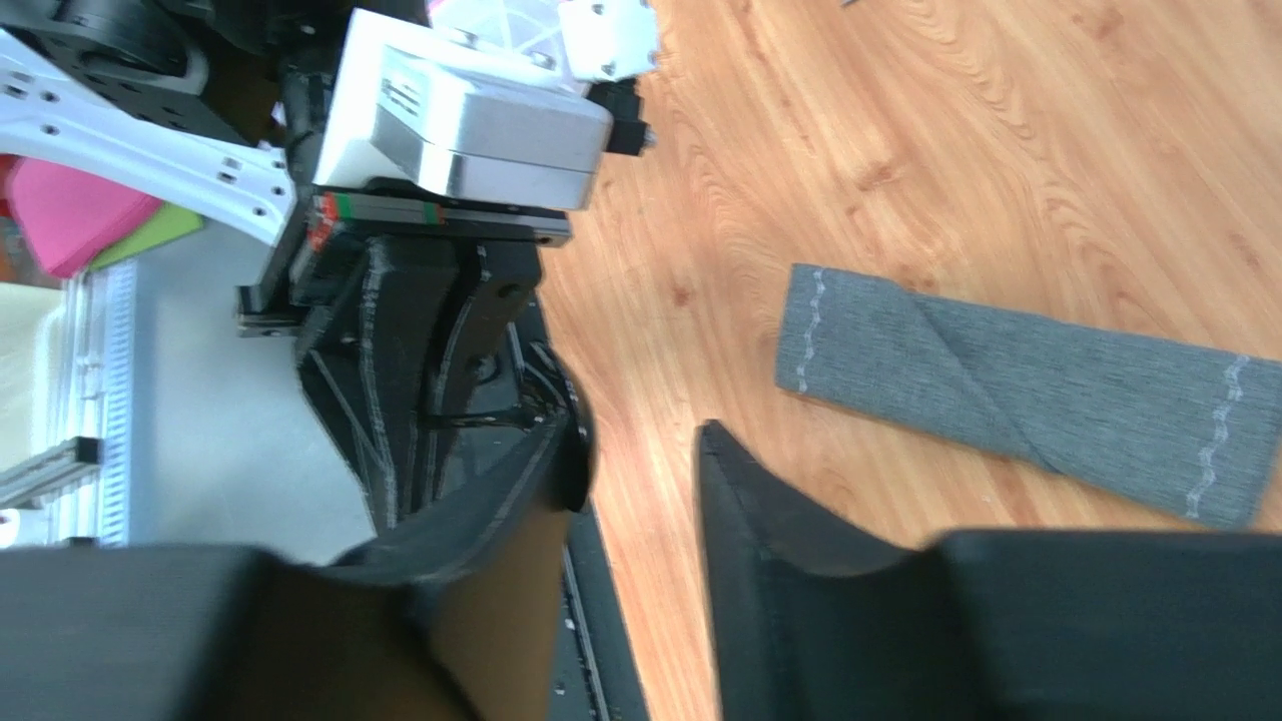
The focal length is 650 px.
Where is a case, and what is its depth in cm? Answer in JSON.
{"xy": [1039, 394], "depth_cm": 37.7}
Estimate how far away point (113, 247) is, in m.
0.797
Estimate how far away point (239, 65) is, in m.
0.226
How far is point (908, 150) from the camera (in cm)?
47.2
